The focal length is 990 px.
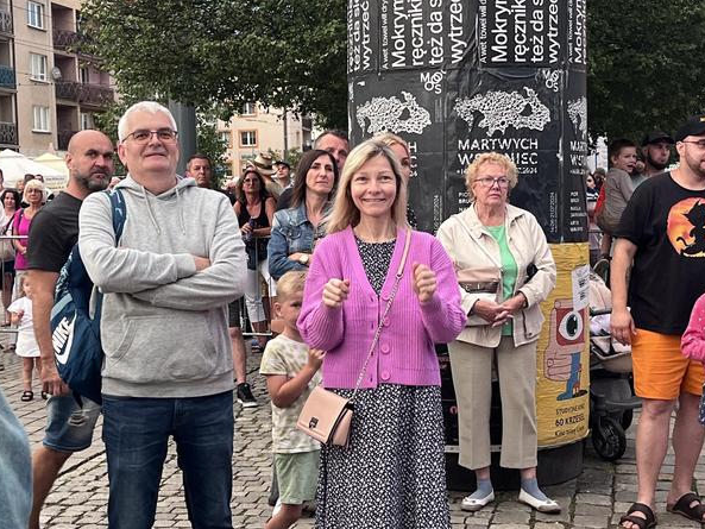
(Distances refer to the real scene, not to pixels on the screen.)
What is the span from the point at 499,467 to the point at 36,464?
2.65m

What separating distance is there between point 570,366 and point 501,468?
74 cm

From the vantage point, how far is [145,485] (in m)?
3.76

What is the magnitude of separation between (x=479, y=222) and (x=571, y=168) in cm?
78

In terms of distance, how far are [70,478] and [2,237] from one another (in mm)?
6361

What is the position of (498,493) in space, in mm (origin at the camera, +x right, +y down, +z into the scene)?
(863, 1354, 5834)

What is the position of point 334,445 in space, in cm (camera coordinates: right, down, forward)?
(-7, 71, 389)

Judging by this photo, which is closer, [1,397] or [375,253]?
[1,397]

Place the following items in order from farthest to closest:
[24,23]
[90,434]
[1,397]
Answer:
[24,23]
[90,434]
[1,397]

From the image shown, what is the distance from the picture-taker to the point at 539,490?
568cm

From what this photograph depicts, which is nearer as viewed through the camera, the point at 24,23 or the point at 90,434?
the point at 90,434

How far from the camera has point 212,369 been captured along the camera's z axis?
149 inches

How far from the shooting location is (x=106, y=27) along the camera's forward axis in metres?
19.0

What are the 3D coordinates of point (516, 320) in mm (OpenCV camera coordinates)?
(905, 308, 5450)

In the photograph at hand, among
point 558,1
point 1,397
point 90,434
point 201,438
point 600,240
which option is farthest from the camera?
point 600,240

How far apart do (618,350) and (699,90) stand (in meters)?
16.6

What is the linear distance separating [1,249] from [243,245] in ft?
30.1

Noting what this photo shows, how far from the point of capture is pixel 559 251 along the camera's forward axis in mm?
5825

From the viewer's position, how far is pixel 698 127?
17.3 ft

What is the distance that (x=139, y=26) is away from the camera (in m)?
18.5

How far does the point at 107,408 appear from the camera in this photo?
379 cm

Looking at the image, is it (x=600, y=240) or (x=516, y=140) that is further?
(x=600, y=240)

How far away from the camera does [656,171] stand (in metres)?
10.1
